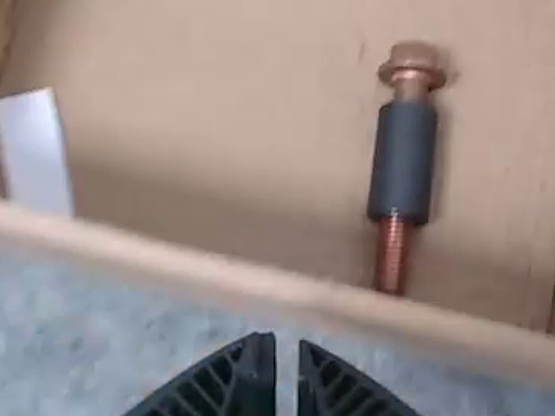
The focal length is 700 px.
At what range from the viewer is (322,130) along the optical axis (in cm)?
21.6

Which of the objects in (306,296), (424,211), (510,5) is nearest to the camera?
(306,296)

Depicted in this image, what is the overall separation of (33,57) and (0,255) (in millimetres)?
63

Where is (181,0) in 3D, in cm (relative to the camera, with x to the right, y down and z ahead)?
(-3.0, -6.6, 23.1)

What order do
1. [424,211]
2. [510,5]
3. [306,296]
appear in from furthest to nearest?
[510,5]
[424,211]
[306,296]

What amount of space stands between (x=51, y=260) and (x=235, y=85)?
77mm

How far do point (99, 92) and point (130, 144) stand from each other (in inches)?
0.79

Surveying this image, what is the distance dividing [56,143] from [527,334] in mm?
152

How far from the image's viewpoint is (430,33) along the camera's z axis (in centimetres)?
22.4

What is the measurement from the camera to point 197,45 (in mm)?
226

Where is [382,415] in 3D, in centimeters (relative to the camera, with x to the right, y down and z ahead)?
(1.6, 3.2, 10.6)

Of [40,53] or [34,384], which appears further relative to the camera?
[40,53]

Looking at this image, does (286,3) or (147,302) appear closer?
(147,302)

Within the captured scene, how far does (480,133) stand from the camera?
213 millimetres

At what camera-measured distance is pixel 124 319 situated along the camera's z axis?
0.681 feet

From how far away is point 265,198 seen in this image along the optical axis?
21.2 cm

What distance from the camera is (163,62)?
0.225 metres

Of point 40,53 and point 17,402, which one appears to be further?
point 40,53

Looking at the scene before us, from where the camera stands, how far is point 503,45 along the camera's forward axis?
22.1 centimetres

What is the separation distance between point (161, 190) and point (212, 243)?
2.3 centimetres

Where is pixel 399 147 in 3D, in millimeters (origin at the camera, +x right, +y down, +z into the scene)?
(35, -17, 196)

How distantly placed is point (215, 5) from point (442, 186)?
93 millimetres

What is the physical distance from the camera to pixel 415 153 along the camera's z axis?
195 millimetres
